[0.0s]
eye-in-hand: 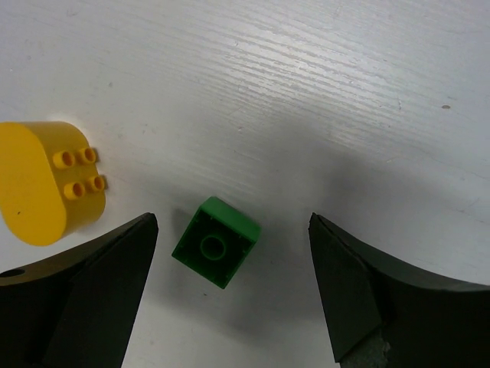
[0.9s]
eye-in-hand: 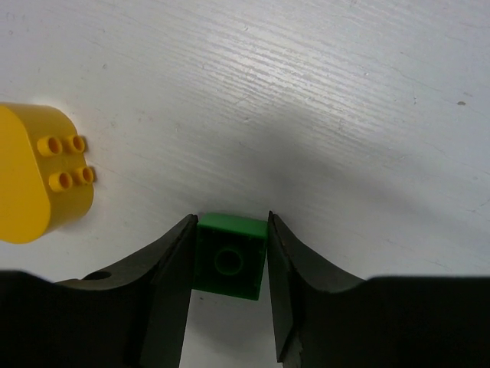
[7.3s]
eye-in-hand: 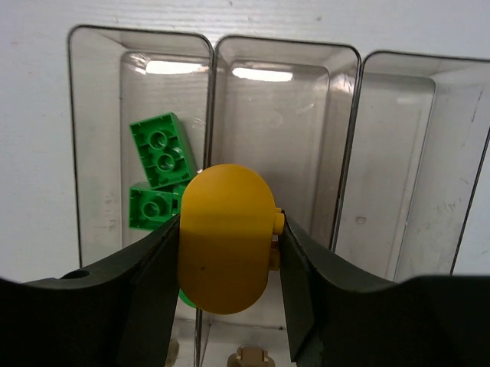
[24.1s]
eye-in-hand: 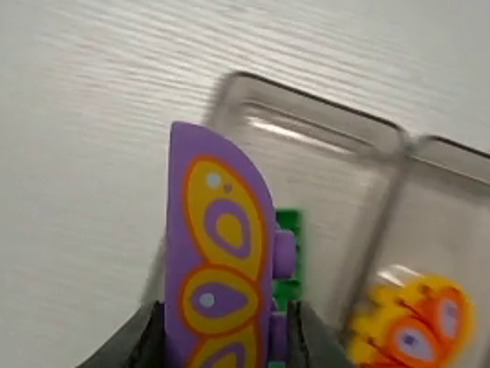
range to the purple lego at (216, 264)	0.13 meters
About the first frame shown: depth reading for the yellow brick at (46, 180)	0.14 meters
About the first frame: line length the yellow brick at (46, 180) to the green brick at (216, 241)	0.09 meters
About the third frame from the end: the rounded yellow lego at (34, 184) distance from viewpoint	0.13 meters
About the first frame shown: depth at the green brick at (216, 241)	0.15 meters
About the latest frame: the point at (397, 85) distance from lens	0.34 meters
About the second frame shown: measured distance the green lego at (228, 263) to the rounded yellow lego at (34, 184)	0.09 meters
